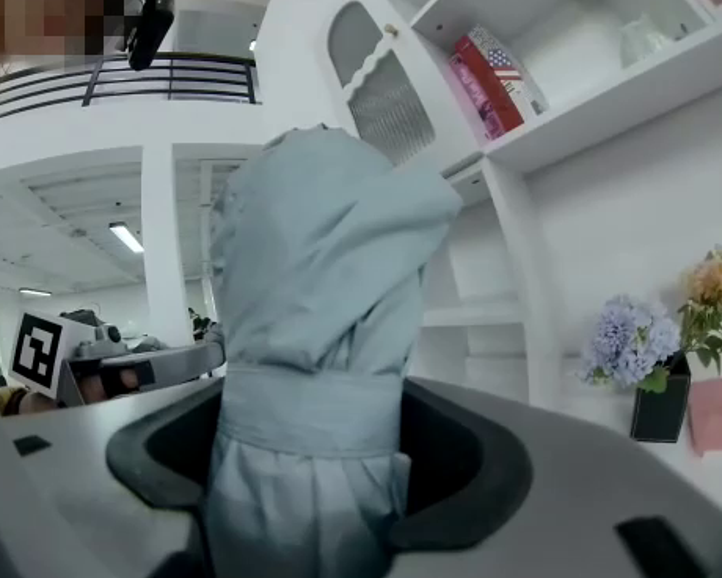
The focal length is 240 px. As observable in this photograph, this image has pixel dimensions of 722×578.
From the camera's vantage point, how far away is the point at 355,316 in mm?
80

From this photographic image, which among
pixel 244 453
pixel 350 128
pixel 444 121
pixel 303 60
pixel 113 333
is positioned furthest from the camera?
pixel 303 60

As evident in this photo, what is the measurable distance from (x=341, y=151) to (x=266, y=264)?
5.7 centimetres

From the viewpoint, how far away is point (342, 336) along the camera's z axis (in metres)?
0.081

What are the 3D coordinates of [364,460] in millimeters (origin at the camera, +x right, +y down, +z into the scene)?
(3, 61, 77)

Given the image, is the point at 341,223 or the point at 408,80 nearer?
the point at 341,223

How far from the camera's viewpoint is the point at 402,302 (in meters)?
0.093

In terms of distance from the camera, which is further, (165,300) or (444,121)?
(165,300)

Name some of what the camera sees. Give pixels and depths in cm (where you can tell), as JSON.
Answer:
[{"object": "shelf", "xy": [630, 85]}, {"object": "red box", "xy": [495, 82], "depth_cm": 30.8}]

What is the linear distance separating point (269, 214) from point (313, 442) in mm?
83

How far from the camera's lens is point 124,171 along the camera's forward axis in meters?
1.307

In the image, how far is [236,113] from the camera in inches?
55.07

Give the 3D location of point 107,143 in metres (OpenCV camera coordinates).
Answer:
(-1.627, -0.914, 0.818)

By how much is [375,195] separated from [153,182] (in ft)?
5.650

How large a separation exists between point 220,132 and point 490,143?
1848 millimetres

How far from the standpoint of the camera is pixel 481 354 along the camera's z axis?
65.4 centimetres

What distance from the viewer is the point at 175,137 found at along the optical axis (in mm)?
1111

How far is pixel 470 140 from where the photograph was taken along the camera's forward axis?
1.027ft
